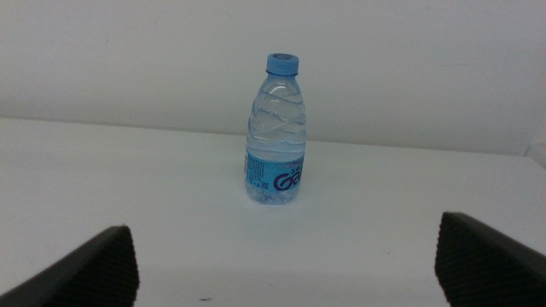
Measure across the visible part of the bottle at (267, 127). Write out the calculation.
Physical size ≈ 6.0 cm
Opposite edges: (247, 126), (305, 131)
Apparent size = √((305 - 247)² + (131 - 126)²) = 58 px
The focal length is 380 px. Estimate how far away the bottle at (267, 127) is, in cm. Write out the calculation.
Distance = focal length × physical size / apparent size = 380 × 6.0 / 58 = 39.3 cm
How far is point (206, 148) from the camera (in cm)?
56.3
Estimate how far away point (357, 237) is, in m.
0.414
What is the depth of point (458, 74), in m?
0.606
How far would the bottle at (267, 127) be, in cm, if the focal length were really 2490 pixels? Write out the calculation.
Distance = focal length × physical size / apparent size = 2490 × 6.0 / 58 = 257.6 cm
